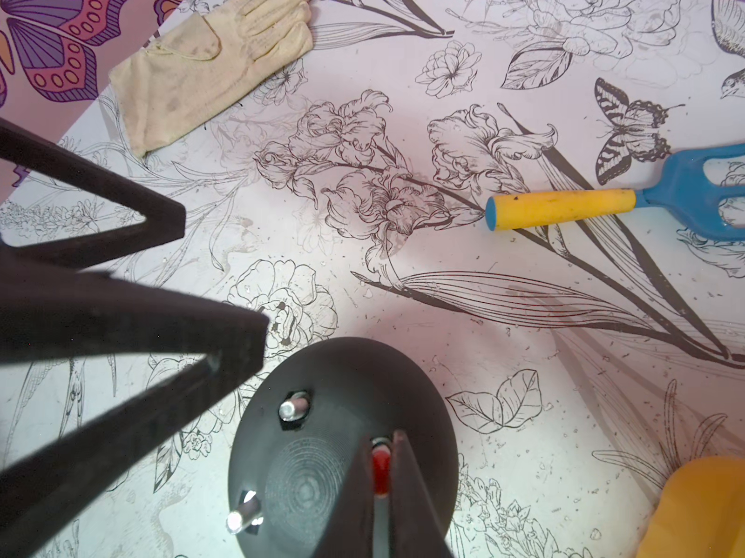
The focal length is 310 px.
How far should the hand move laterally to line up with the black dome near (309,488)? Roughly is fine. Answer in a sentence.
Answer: The lateral shift required before the jaws line up with the black dome near (309,488) is 0.03 meters left.
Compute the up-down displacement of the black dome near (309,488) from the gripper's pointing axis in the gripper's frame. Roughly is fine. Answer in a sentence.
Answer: The up/down offset of the black dome near (309,488) from the tool axis, in the end effector's frame, is 0.03 meters down.
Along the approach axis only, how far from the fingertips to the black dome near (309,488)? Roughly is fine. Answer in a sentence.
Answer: For the fingertips to be even with the black dome near (309,488), the arm must advance 0.01 meters.
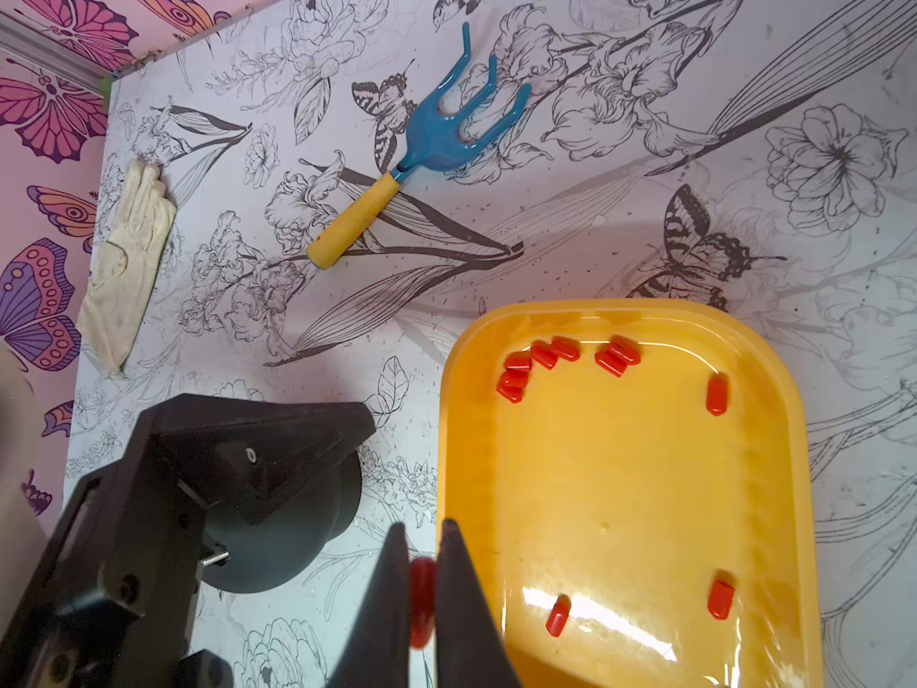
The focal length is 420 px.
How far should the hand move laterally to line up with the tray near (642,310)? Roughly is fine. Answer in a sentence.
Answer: The lateral shift required before the jaws line up with the tray is 0.11 meters right.
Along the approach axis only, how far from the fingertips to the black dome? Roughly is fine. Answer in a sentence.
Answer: For the fingertips to be even with the black dome, the arm must advance 0.12 meters.
